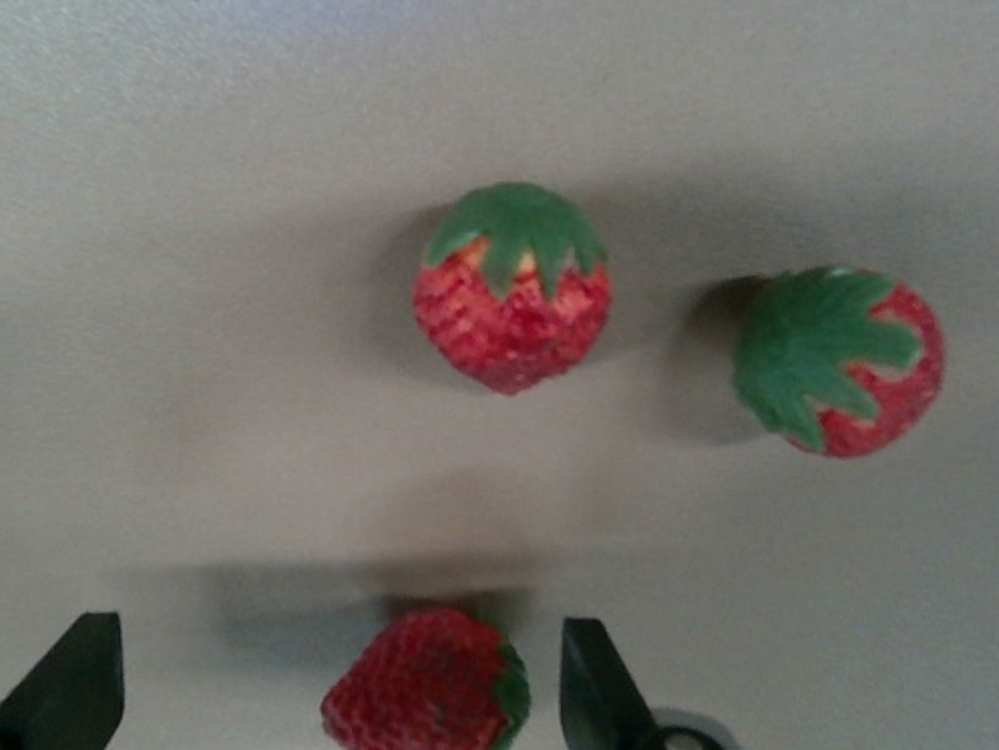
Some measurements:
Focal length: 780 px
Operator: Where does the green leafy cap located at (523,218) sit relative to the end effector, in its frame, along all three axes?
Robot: Right 2.9 cm, then up 8.5 cm, then back 3.6 cm
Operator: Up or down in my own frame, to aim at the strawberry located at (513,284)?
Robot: Up
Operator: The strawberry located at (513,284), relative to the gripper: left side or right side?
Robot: Right
